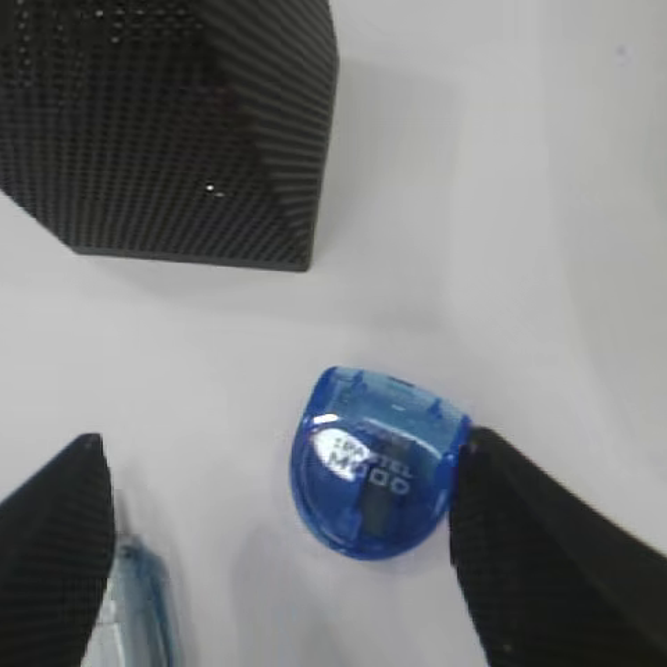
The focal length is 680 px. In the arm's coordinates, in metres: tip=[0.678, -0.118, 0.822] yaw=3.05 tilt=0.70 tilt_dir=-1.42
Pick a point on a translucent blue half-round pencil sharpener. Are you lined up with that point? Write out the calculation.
Translucent blue half-round pencil sharpener: pixel (375, 463)
Where the gripper would land if it went straight down: (303, 457)
Gap right in the image ≈ 0.016 m
Gap up in the image ≈ -0.002 m
Image right, in the arm's axes = (cos(yaw), sin(yaw)) = (cos(3.05), sin(3.05)) = (-0.996, 0.091)
Image up, in the arm's axes = (-sin(yaw), cos(yaw)) = (-0.091, -0.996)
Move = gap right × image right + gap up × image up = 0.016 × (-0.996, 0.091) + (-0.002) × (-0.091, -0.996) = (-0.016, 0.003) m
New position = tip + move = (0.678, -0.118) + (-0.016, 0.003) = (0.662, -0.115) m
Length of the move = √((-0.016)² + 0.003²) = 0.016 m
Lined up (within 0.02 m)? 0.016 < 0.02, so yes
